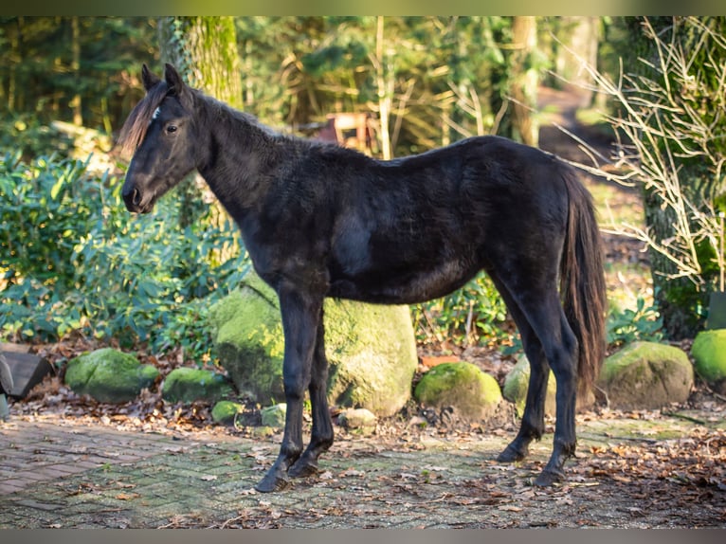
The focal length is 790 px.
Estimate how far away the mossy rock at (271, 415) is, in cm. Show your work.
Edges: (260, 413), (286, 413)
Real size: about 19.0 cm
Size in the image = 286 - 260 = 26 px
Distance = focal length * real size / size in the image = 790 * 19.0 / 26 = 577.3 cm
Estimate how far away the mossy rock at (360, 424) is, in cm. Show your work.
Edges: (338, 415), (377, 424)
Real size: about 29.2 cm
Size in the image = sqrt((377 - 338)^2 + (424 - 415)^2) = 40 px
Distance = focal length * real size / size in the image = 790 * 29.2 / 40 = 576.7 cm
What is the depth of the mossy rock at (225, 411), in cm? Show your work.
Edges: (210, 411), (242, 411)
Real size: about 24.2 cm
Size in the image = 242 - 210 = 32 px
Distance = focal length * real size / size in the image = 790 * 24.2 / 32 = 597.4 cm
